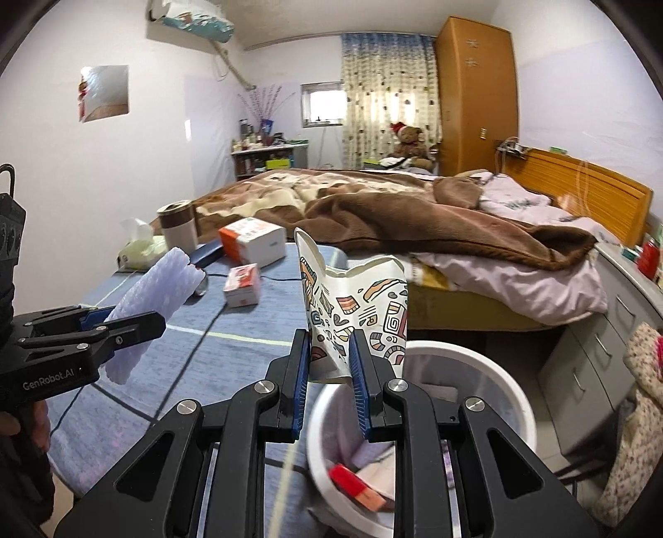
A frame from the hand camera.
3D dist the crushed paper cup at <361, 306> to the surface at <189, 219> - 50.9 cm
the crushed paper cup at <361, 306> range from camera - 13.7 cm
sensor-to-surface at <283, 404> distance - 7.3 cm
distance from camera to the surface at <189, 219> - 50.5 cm
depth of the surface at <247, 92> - 227.0 cm
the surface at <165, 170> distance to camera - 151.0 cm
